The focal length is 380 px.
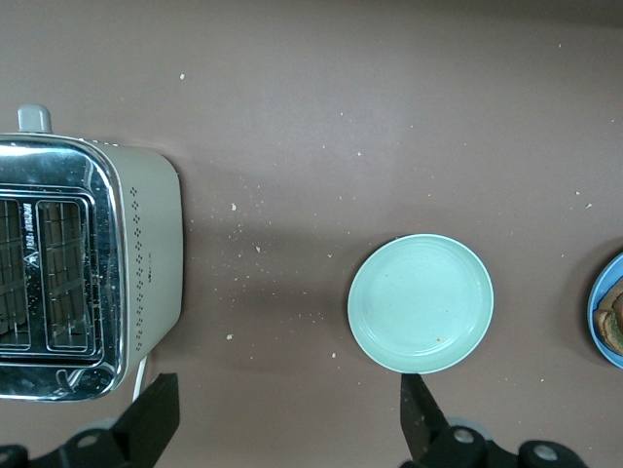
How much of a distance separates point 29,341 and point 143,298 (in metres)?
0.102

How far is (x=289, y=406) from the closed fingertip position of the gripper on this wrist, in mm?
435

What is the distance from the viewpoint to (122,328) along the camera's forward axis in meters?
0.347

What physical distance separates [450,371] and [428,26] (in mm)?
472

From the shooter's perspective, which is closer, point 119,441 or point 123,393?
point 119,441

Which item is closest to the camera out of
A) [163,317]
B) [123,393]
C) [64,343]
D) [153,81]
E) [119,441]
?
[119,441]

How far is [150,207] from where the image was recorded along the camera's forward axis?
1.288 feet

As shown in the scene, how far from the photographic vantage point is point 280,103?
19.12 inches

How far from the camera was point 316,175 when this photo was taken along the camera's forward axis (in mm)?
502

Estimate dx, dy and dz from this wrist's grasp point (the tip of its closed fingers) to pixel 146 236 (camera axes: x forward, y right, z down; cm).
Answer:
(21.8, -16.1, -6.4)

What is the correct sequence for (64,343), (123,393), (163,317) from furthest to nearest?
(123,393), (163,317), (64,343)

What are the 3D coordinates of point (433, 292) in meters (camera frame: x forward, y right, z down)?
(0.525, 0.166, 0.076)

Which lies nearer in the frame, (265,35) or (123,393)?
(265,35)

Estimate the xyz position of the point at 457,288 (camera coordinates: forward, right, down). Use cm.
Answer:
(52.3, 19.8, 6.9)

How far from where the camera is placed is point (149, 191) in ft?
1.287

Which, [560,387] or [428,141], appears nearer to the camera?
[428,141]

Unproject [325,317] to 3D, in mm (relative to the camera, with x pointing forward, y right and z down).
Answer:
(534, 16, 112)

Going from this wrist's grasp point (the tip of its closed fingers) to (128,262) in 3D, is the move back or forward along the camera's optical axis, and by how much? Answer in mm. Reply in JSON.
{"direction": "forward", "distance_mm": 183}

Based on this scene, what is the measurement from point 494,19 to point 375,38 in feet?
0.498

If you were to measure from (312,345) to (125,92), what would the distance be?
16.61 inches

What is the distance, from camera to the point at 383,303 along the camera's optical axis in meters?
0.526

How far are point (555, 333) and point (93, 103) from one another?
0.709 meters

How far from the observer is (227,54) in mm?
475

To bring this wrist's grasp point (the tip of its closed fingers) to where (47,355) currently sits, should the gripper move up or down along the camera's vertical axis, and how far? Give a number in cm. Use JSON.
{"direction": "down", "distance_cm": 4.6}

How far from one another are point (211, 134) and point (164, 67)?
0.329 ft

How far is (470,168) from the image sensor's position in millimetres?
502

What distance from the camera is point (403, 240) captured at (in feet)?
1.651
